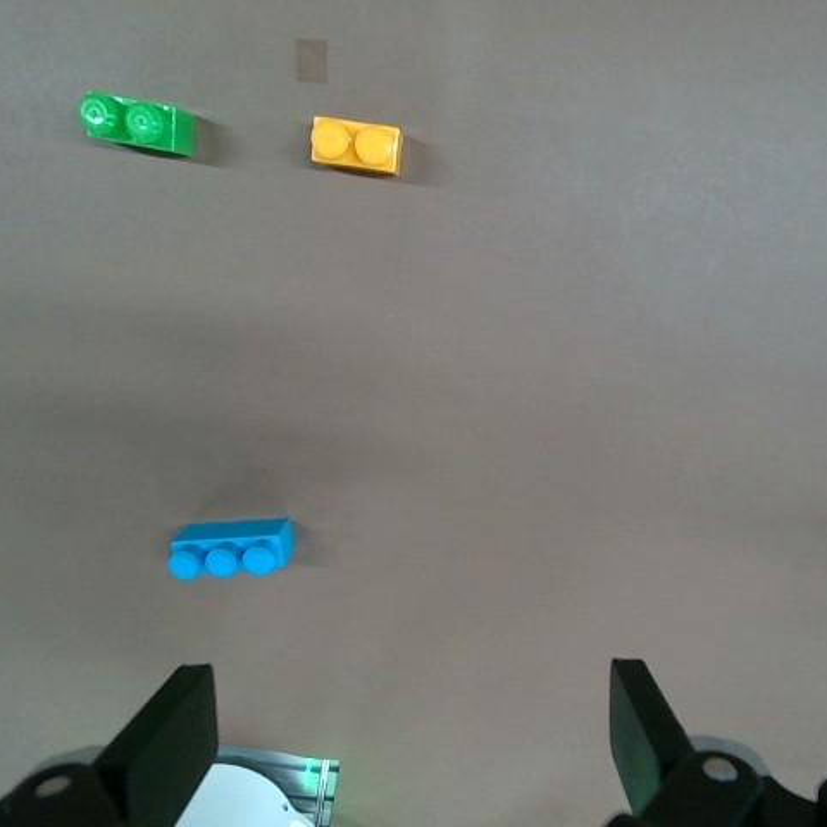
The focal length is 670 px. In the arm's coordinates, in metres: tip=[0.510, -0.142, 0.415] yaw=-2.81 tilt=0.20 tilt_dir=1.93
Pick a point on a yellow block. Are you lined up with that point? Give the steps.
Yellow block: at (371, 147)
Where the gripper would land: (441, 350)
Offset right in the picture ~ -0.046 m
Offset up in the picture ~ 0.160 m
Picture right, in the arm's axes = (cos(yaw), sin(yaw)) = (cos(-2.81), sin(-2.81)) = (-0.946, -0.326)
Picture up, in the arm's axes = (-sin(yaw), cos(yaw)) = (0.326, -0.946)
Move = offset right * picture right + offset up * picture up = -0.046 * (-0.946, -0.326) + 0.160 * (0.326, -0.946) = (0.096, -0.136) m
Goal = tip + move = (0.510, -0.142) + (0.096, -0.136) = (0.606, -0.278) m
Distance to move = sqrt(0.096**2 + (-0.136)**2) = 0.166 m
Lined up (within 0.02 m)? 0.166 >= 0.02, so no
